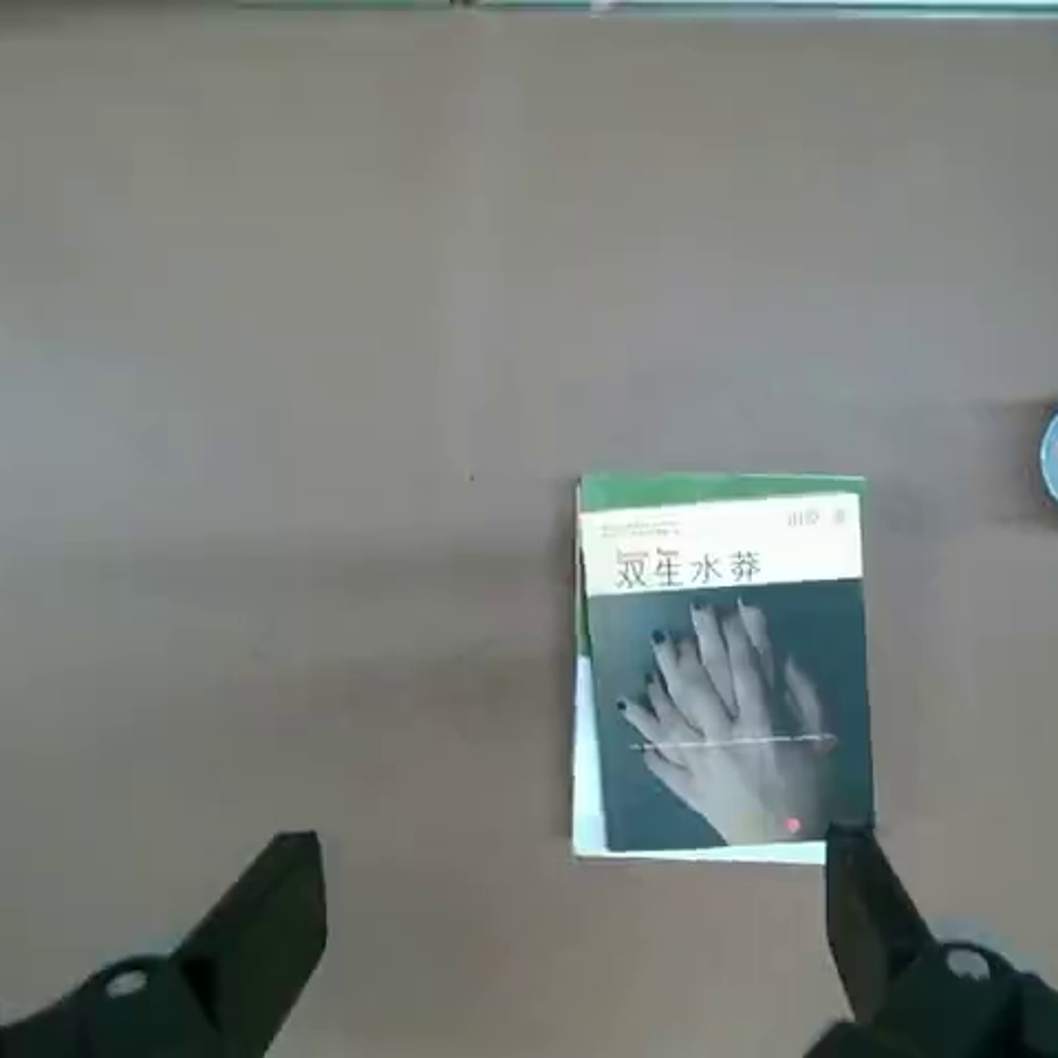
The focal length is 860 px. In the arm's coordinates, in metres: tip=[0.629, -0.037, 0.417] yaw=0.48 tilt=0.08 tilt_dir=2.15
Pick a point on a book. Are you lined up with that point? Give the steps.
Book: at (730, 684)
Spot straight below the gripper: (622, 601)
Offset right in the image: about 0.065 m
Offset up in the image: about -0.051 m
Image right, in the arm's axes = (cos(yaw), sin(yaw)) = (cos(0.48), sin(0.48)) = (0.887, 0.462)
Image up, in the arm's axes = (-sin(yaw), cos(yaw)) = (-0.462, 0.887)
Move = offset right * image right + offset up * image up = 0.065 * (0.887, 0.462) + (-0.051) * (-0.462, 0.887) = (0.081, -0.015) m
Target = tip + move = (0.629, -0.037) + (0.081, -0.015) = (0.710, -0.052) m
Length of the move = sqrt(0.081^2 + (-0.015)^2) = 0.082 m
Lined up (within 0.02 m)? 0.082 >= 0.02, so no
